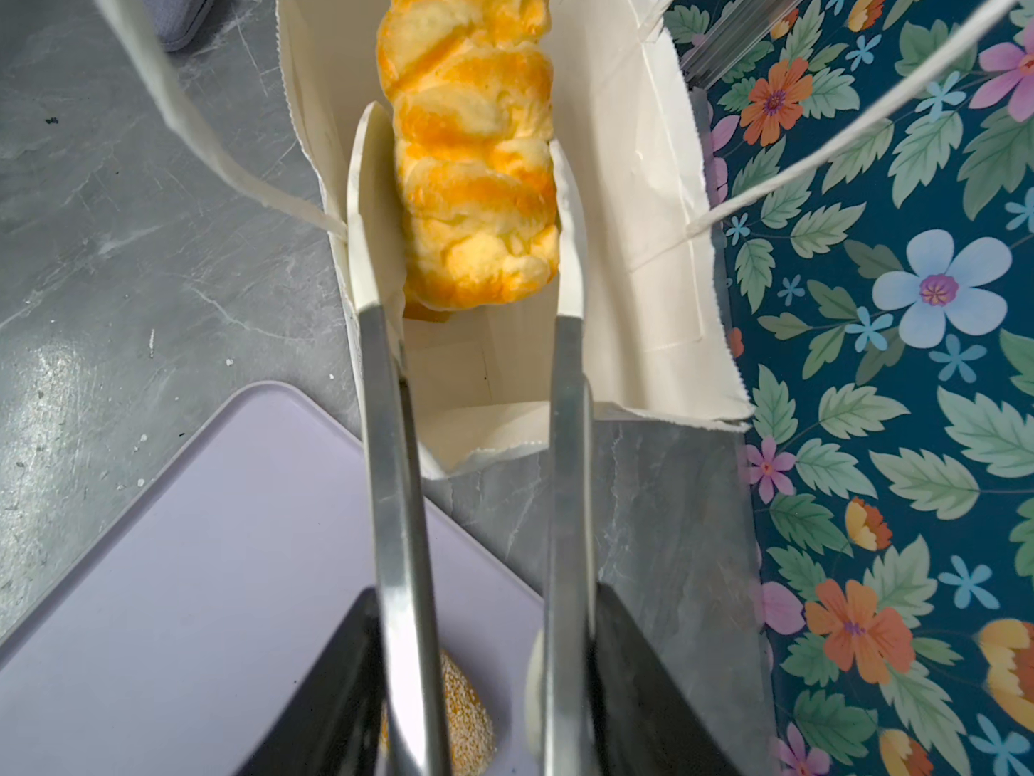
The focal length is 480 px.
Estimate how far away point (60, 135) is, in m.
0.352
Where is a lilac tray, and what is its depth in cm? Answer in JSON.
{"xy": [144, 677], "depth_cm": 29.6}
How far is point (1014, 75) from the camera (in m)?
0.346
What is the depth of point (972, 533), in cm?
34.4
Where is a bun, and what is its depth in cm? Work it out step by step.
Location: (467, 72)
Edges: (394, 127), (550, 119)
Span in the image = sqrt((550 - 394)^2 + (127 - 119)^2) = 156 px
Actual span ≈ 4.7 cm
Distance from the camera = focal length * actual span / span in the image = 480 * 4.7 / 156 = 14.5 cm
